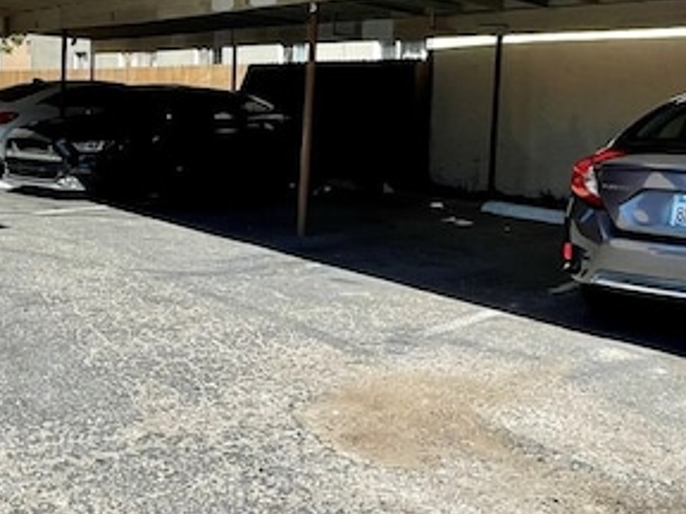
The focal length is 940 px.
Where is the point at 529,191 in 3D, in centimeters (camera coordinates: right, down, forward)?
(248, -91, 1282)

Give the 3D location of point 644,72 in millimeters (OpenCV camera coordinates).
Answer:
(3633, -2264, 11591)

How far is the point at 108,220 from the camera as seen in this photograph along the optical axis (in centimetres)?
944

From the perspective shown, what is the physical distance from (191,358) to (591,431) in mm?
1922

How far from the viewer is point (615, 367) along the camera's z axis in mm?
5175

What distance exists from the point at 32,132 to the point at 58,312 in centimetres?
625

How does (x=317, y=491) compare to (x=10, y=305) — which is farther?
(x=10, y=305)

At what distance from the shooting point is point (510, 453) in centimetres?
386

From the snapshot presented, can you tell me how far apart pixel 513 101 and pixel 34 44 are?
26930 mm

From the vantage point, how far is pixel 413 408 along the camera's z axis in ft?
14.1

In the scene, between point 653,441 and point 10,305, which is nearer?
point 653,441

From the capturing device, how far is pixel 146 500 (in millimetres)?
3168

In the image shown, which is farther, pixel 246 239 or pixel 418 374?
pixel 246 239

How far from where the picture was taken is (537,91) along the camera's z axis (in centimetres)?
1260

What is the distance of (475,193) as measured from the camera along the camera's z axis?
13.4 metres

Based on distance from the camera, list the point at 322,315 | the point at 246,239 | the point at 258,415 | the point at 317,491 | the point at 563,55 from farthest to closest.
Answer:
the point at 563,55 > the point at 246,239 > the point at 322,315 > the point at 258,415 > the point at 317,491

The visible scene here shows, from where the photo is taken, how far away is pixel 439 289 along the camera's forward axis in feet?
22.8

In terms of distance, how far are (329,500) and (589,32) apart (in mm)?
9493

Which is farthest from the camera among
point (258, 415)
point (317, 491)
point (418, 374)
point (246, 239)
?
point (246, 239)

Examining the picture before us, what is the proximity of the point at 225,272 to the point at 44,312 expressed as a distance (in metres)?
1.85

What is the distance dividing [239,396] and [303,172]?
5106 millimetres

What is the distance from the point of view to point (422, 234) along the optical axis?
9.60m

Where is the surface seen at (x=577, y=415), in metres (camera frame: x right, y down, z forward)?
(1.02, 0.68, 4.37)
